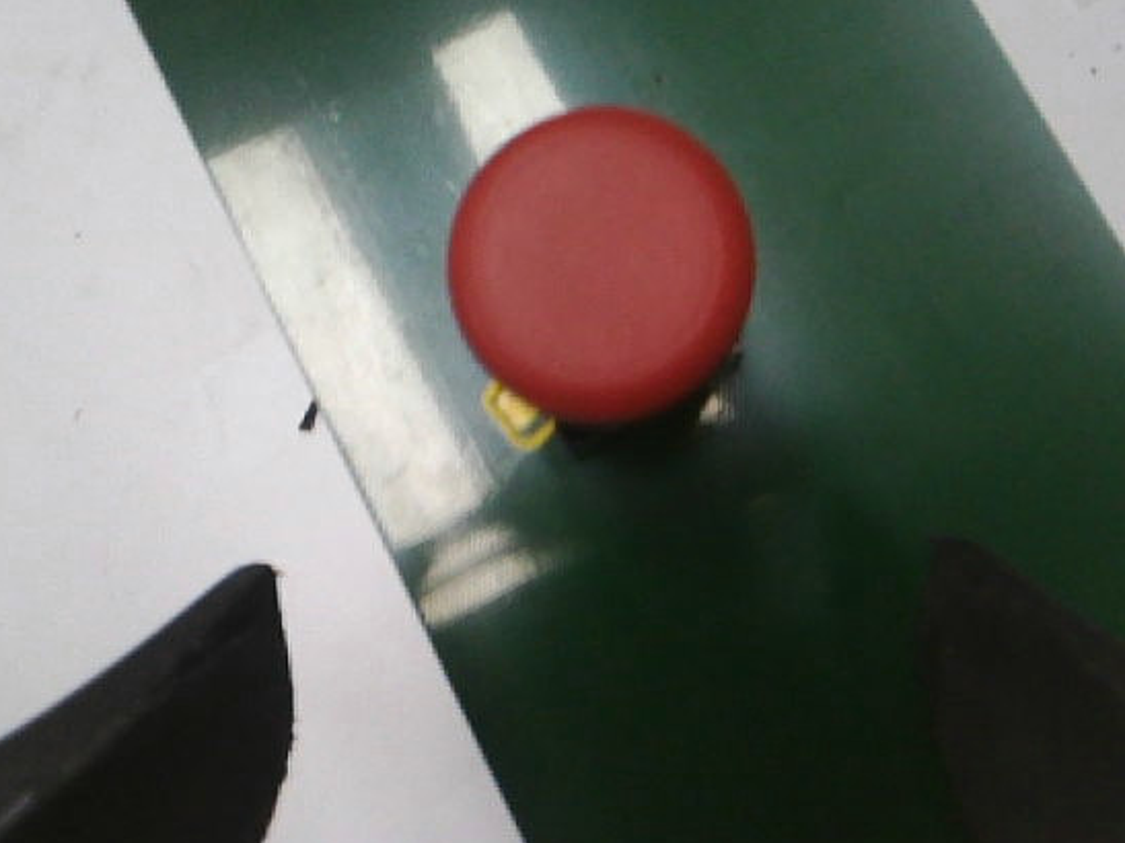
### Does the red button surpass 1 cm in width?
yes

